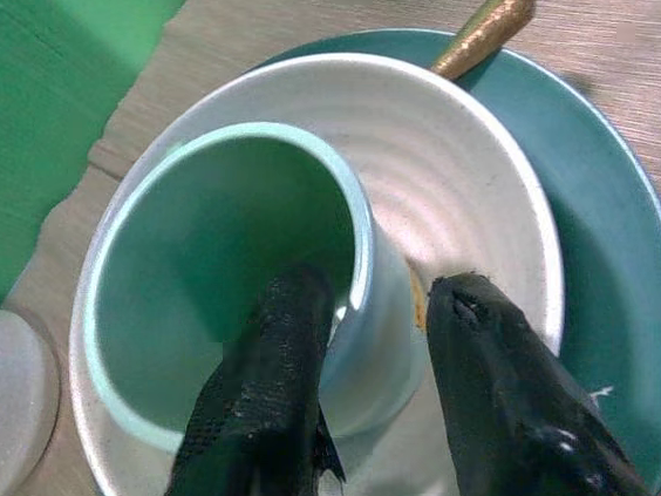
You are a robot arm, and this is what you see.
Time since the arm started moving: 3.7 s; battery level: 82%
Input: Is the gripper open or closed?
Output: Partly open
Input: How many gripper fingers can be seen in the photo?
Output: Two gripper fingers can be seen.
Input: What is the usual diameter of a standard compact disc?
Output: About 12 cm
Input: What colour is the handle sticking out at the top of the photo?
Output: Gold or bronze
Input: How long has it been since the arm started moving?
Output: It has been 3.7 seconds since the arm started moving.
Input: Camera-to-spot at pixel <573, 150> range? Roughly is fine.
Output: approximately 6 inches
